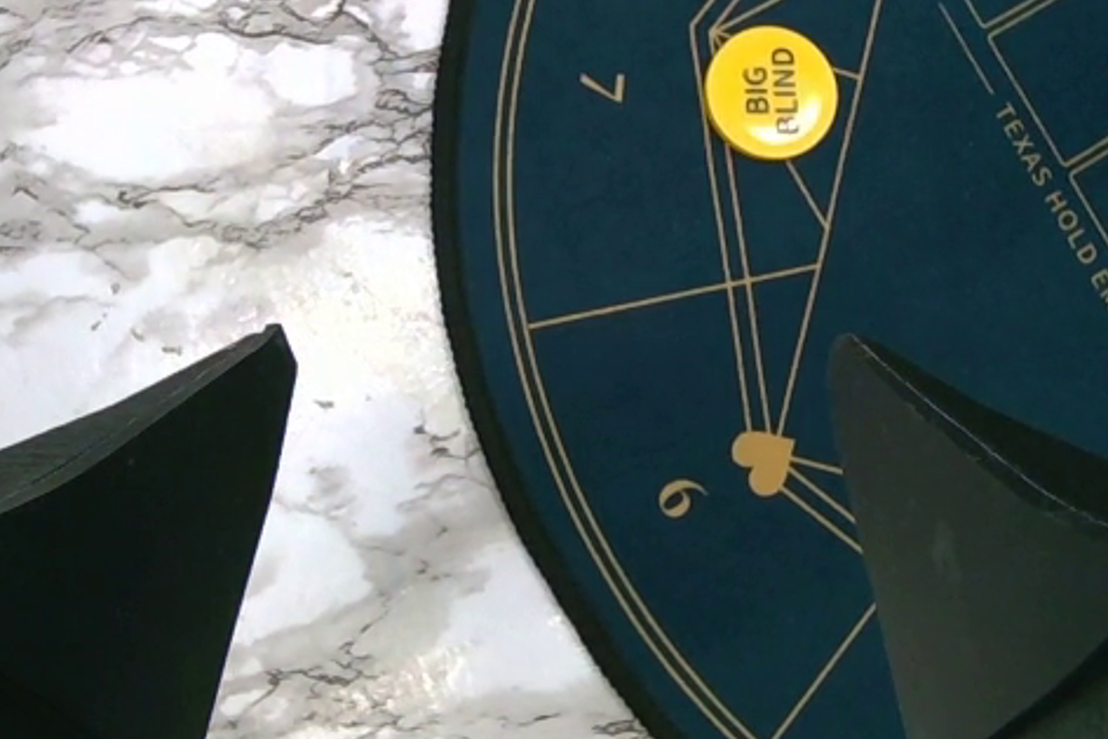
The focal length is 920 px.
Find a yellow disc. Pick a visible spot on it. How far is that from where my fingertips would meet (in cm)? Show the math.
Where the fingertips would meet: pixel (557, 357), depth: about 14.9 cm
Yellow disc: pixel (771, 87), depth: about 34.0 cm
Ahead = object depth - fingertip depth = 34.0 - 14.9 = 19.1 cm
Right of the fingertips: about 7.0 cm
Down from the fingertips: about -7.5 cm
Straight-line distance = sqrt(ahead^2 + right^2 + down^2) = sqrt(19.1^2 + 7.0^2 + (-7.5)^2) = 21.7 cm
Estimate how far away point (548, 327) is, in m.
0.323
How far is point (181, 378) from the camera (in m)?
0.123
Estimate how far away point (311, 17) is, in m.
0.329
